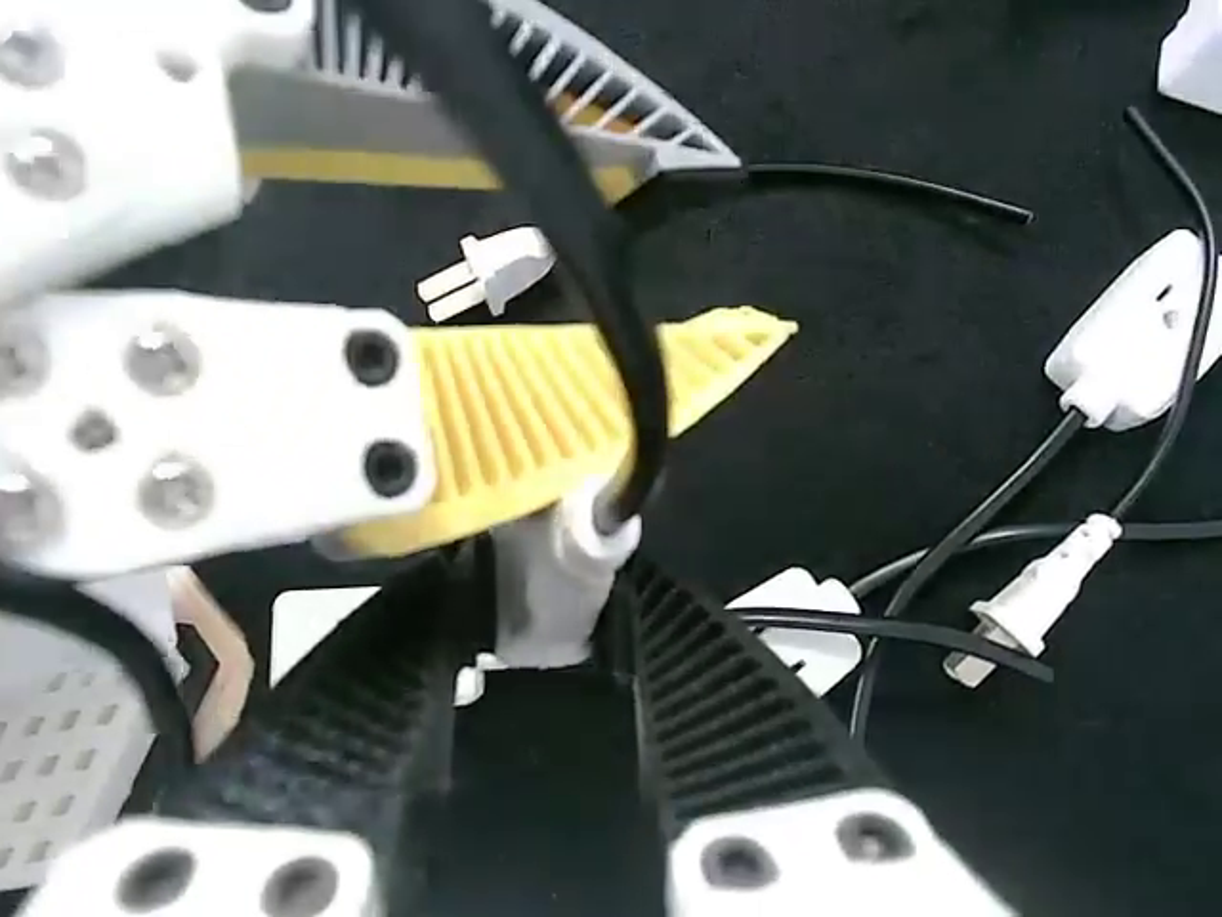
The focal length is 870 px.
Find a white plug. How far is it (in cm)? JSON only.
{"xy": [506, 262], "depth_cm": 23.6}
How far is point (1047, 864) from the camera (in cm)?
21.3
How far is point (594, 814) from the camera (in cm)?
21.8
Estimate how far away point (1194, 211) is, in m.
0.261
